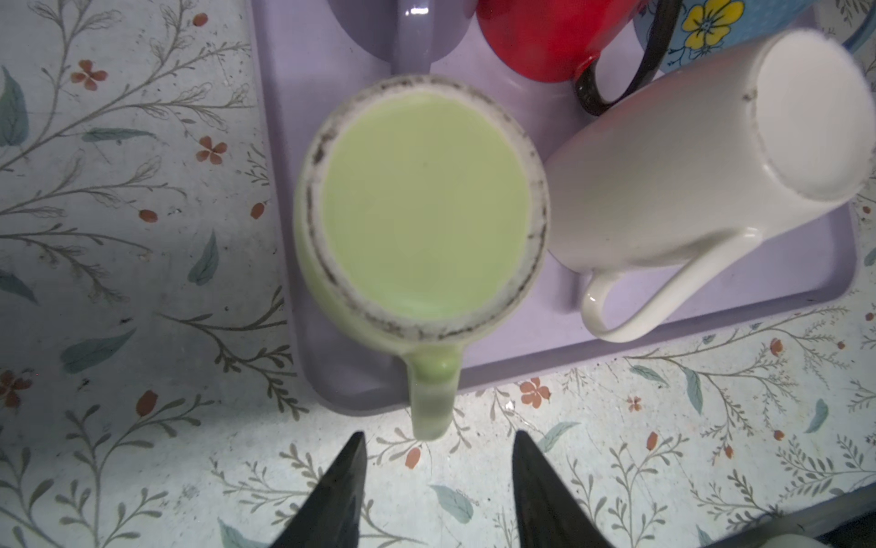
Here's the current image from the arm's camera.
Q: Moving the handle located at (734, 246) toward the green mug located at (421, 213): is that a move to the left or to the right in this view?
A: left
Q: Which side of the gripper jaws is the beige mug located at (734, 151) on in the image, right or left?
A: right
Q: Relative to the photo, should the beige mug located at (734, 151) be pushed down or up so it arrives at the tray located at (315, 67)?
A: up
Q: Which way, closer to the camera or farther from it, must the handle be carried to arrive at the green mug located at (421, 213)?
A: closer
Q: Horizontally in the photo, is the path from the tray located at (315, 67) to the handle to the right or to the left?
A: right
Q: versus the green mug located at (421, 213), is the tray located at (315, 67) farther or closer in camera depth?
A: farther
